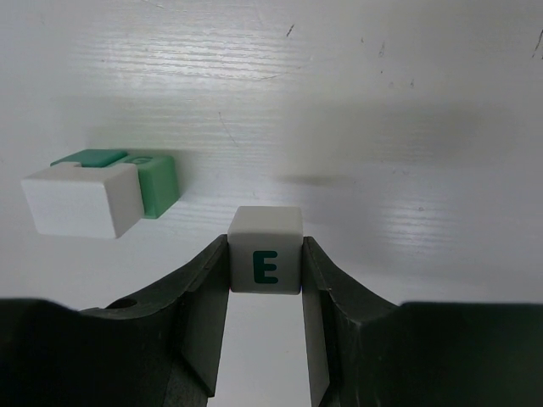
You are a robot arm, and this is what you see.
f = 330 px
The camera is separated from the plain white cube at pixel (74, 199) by 154 millimeters.
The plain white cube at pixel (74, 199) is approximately 33 millimeters in width.
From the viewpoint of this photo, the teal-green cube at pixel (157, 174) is 185 millimeters away.
